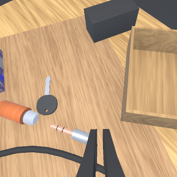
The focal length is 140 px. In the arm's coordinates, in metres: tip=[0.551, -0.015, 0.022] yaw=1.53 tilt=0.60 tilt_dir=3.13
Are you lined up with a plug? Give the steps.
Plug: pixel (74, 133)
Going straight down, the gripper lands at: (100, 140)
Offset right in the picture: about -0.030 m
Offset up in the picture: about 0.006 m
Picture right, in the arm's axes = (cos(yaw), sin(yaw)) = (cos(1.53), sin(1.53)) = (0.041, 0.999)
Picture up, in the arm's axes = (-sin(yaw), cos(yaw)) = (-0.999, 0.041)
Move = offset right * picture right + offset up * picture up = -0.030 * (0.041, 0.999) + 0.006 * (-0.999, 0.041) = (-0.007, -0.030) m
Goal = tip + move = (0.551, -0.015) + (-0.007, -0.030) = (0.544, -0.045) m
Distance to move = sqrt((-0.007)^2 + (-0.030)^2) = 0.031 m
Lined up (within 0.02 m)? 0.031 >= 0.02, so no
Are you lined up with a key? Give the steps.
Key: pixel (47, 101)
Going straight down, the gripper lands at: (100, 140)
Offset right in the picture: about -0.071 m
Offset up in the picture: about 0.049 m
Picture right, in the arm's axes = (cos(yaw), sin(yaw)) = (cos(1.53), sin(1.53)) = (0.041, 0.999)
Picture up, in the arm's axes = (-sin(yaw), cos(yaw)) = (-0.999, 0.041)
Move = offset right * picture right + offset up * picture up = -0.071 * (0.041, 0.999) + 0.049 * (-0.999, 0.041) = (-0.052, -0.069) m
Goal = tip + move = (0.551, -0.015) + (-0.052, -0.069) = (0.499, -0.084) m
Distance to move = sqrt((-0.052)^2 + (-0.069)^2) = 0.086 m
Lined up (within 0.02 m)? 0.086 >= 0.02, so no
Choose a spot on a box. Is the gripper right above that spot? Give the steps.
Box: pixel (110, 17)
Going straight down, the gripper lands at: (100, 140)
Offset right in the picture: about 0.017 m
Offset up in the picture: about 0.161 m
Picture right, in the arm's axes = (cos(yaw), sin(yaw)) = (cos(1.53), sin(1.53)) = (0.041, 0.999)
Picture up, in the arm's axes = (-sin(yaw), cos(yaw)) = (-0.999, 0.041)
Move = offset right * picture right + offset up * picture up = 0.017 * (0.041, 0.999) + 0.161 * (-0.999, 0.041) = (-0.160, 0.024) m
Goal = tip + move = (0.551, -0.015) + (-0.160, 0.024) = (0.391, 0.009) m
Distance to move = sqrt((-0.160)^2 + 0.024^2) = 0.162 m
Lined up (within 0.02 m)? 0.162 >= 0.02, so no
